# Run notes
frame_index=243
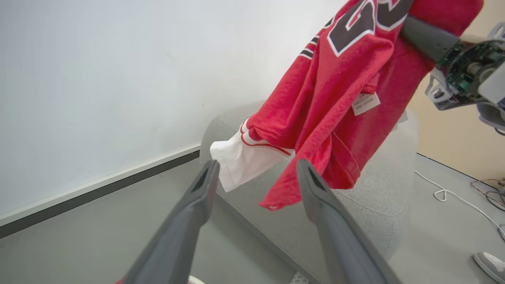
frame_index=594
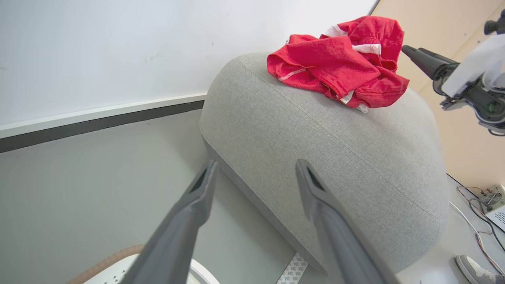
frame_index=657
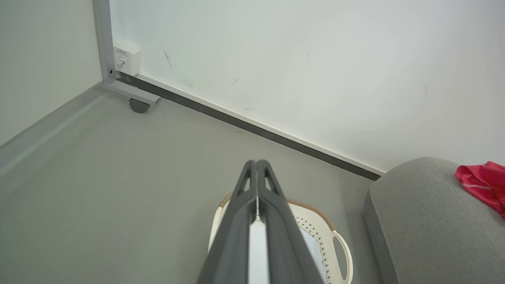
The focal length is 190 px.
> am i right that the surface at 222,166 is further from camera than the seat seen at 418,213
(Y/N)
Y
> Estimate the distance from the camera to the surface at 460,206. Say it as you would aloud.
forty-three centimetres
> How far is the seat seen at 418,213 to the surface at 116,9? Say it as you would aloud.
one hundred twelve centimetres
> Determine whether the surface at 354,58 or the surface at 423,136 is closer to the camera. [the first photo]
the surface at 354,58
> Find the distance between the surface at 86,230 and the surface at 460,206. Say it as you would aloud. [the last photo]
eighty-seven centimetres
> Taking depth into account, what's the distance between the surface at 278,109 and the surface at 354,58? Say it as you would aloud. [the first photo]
nine centimetres
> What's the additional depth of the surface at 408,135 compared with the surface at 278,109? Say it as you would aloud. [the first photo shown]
forty-four centimetres
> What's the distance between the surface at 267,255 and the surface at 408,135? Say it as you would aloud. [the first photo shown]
sixty-two centimetres
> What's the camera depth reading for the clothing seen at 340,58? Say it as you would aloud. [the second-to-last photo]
thirty-five centimetres
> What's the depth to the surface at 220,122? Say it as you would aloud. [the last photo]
eighty-four centimetres
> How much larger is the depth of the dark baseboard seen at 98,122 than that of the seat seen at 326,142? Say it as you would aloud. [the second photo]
nineteen centimetres
